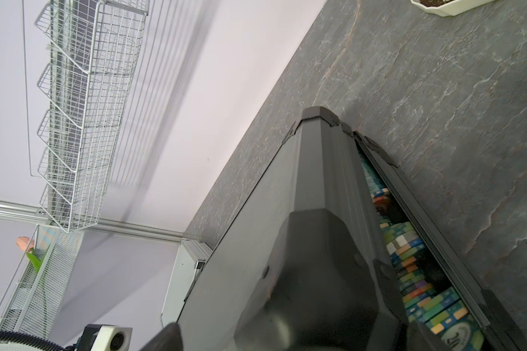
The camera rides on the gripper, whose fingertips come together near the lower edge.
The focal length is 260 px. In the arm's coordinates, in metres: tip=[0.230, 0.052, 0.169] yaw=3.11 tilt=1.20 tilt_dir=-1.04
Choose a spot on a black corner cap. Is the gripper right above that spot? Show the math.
Black corner cap: pixel (308, 316)
Spot straight below the gripper: (292, 339)
Error right in the image ≈ 0.018 m
Error up in the image ≈ 0.007 m
Image right, in the arm's axes = (cos(yaw), sin(yaw)) = (cos(3.11), sin(3.11)) = (-1.000, 0.032)
Image up, in the arm's axes = (-sin(yaw), cos(yaw)) = (-0.032, -1.000)
Move = error right · image right + error up · image up = 0.018 · (-1.000, 0.032) + 0.007 · (-0.032, -1.000) = (-0.018, -0.006) m
Target = tip + move = (0.230, 0.052) + (-0.018, -0.006) = (0.212, 0.046) m
Distance to move = √((-0.018)² + (-0.006)²) = 0.019 m
Lined up (within 0.02 m)? 0.019 < 0.02, so yes
